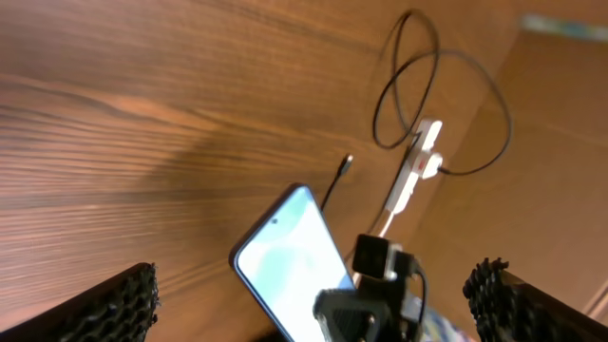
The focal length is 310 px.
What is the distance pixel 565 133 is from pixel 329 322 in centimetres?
82.9

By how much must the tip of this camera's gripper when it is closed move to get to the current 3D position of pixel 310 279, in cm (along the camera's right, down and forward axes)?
(0.5, 4.7, 13.4)

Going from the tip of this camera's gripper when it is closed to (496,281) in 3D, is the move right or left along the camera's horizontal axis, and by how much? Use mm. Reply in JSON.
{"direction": "right", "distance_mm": 56}

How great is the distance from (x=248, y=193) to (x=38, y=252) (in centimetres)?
17.5

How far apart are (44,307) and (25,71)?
172 millimetres

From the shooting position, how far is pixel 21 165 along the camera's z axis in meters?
0.179

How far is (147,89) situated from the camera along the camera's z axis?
0.210 m

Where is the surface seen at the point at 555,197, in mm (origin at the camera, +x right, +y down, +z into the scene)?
(619, 63, 755)

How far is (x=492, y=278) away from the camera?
3.54 inches

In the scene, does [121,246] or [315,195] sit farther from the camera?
[315,195]

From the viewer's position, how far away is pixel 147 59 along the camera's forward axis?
202mm

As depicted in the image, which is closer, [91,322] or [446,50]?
[91,322]

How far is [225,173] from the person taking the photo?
0.295 metres

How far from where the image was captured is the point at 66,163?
0.638 feet

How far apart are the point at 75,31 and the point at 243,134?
0.145m

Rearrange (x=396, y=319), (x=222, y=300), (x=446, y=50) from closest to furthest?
(x=396, y=319), (x=222, y=300), (x=446, y=50)

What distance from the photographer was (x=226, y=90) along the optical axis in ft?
0.837

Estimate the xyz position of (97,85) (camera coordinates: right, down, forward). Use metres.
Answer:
(-0.128, -0.053, 0.188)

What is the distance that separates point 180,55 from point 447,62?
49.8 centimetres

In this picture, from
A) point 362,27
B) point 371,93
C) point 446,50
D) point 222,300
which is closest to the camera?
point 362,27

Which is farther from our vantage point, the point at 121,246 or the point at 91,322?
the point at 121,246

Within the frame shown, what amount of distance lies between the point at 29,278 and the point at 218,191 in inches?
5.86

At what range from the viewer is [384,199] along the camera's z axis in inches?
25.19

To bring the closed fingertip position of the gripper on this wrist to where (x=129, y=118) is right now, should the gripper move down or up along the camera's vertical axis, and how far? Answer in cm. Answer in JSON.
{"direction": "up", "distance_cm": 7.0}

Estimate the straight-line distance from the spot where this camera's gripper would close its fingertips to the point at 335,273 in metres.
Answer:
0.168

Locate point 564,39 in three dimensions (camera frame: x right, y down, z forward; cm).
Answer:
(64.4, -32.8, 75.6)

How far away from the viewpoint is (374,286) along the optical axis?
1.009 ft
